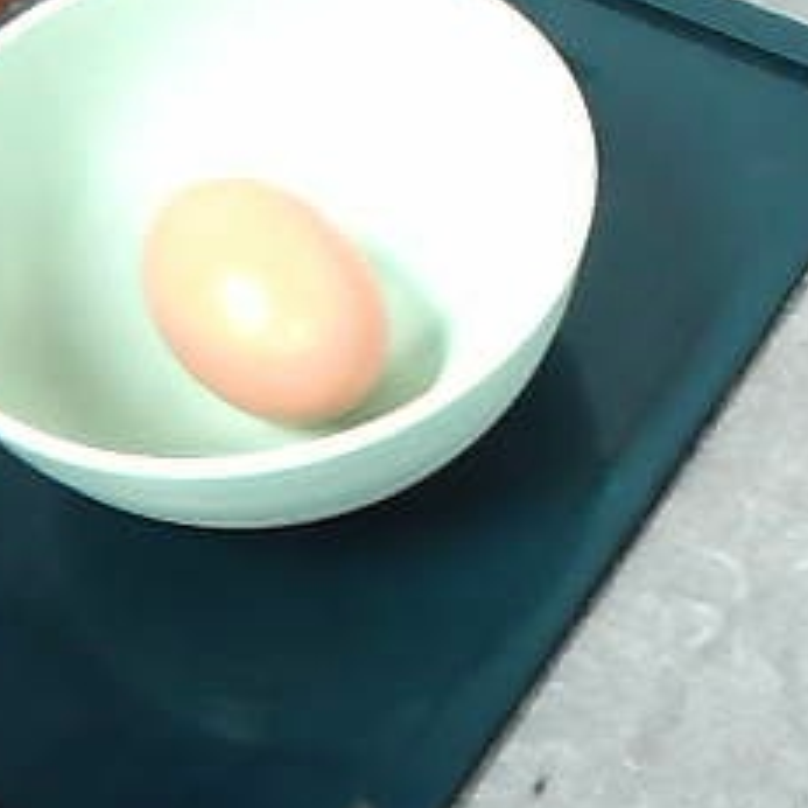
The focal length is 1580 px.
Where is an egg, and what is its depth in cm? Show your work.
Location: (264, 295)
Opposite edges: (167, 203), (362, 399)
Apparent span = √((362 - 167)² + (399 - 203)²) = 276 px
Physical span ≈ 5.7 cm
Distance = focal length · physical span / apparent span = 1580 · 5.7 / 276 = 32.6 cm
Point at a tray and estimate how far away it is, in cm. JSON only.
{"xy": [92, 704], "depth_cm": 30.6}
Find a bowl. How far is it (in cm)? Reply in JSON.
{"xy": [348, 75], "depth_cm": 33.7}
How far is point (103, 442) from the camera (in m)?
0.31
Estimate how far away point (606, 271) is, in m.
0.36
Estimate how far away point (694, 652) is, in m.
0.31
